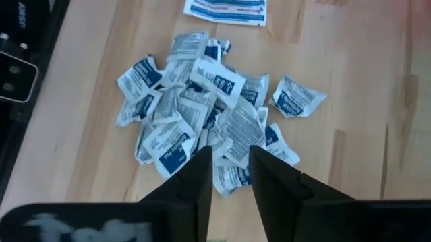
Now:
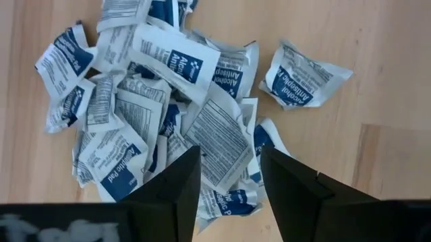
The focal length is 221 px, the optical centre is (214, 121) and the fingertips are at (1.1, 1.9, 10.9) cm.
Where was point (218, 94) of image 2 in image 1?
[243, 103]
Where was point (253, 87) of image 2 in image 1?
[265, 102]
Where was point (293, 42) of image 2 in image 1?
[291, 75]
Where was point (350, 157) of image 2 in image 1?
[328, 152]
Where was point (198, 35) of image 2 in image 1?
[230, 68]
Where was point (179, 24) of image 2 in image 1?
[220, 60]
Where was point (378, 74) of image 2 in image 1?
[344, 98]
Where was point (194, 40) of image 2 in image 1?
[229, 70]
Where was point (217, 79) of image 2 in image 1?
[242, 95]
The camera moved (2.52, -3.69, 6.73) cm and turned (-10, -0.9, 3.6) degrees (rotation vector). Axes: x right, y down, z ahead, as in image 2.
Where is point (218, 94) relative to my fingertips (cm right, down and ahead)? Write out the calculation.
In image 1: (243, 103)
Lens distortion: small
Corrected for the turn = (243, 103) rotated by (10, 0.9, -3.6) degrees = (245, 61)
Shift in y = 61 - 94 = -33 px
Pixels from centre = 61 - 121 = -60 px
Depth = (focal length * move down - pixels from centre * move ahead) / shift = (221 * (-3.69) - (-60) * 6.73) / (-33) = (-815.49 - (-403.8)) / (-33) = -411.69 / (-33) = 12.5 cm
Right of the camera = (x - centre x) * depth / focal length = (218 - 214) * 12.5 / 221 = 0.2 cm
Down from the camera = (y - centre y) * depth / focal length = (94 - 121) * 12.5 / 221 = -1.5 cm
Offset = (right, down, depth) - fingertips = (0.2, -1.5, 12.5) - (1.1, 1.9, 10.9) = (-0.9, -3.4, 1.6) cm
Between the fingers? no
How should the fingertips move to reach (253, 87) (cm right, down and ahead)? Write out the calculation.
In image 1: (265, 102)
Lens distortion: small
Corrected for the turn = (265, 102) rotated by (10, 0.9, -3.6) degrees = (268, 59)
Shift in y = 59 - 87 = -28 px
Pixels from centre = 59 - 121 = -62 px
Depth = (focal length * move down - pixels from centre * move ahead) / shift = (221 * (-3.69) - (-62) * 6.73) / (-28) = (-815.49 - (-417.26)) / (-28) = -398.23 / (-28) = 14.2 cm
Right of the camera = (x - centre x) * depth / focal length = (253 - 214) * 14.2 / 221 = 2.5 cm
Down from the camera = (y - centre y) * depth / focal length = (87 - 121) * 14.2 / 221 = -2.2 cm
Offset = (right, down, depth) - fingertips = (2.5, -2.2, 14.2) - (1.1, 1.9, 10.9) = (1.4, -4.1, 3.3) cm
Between the fingers? no
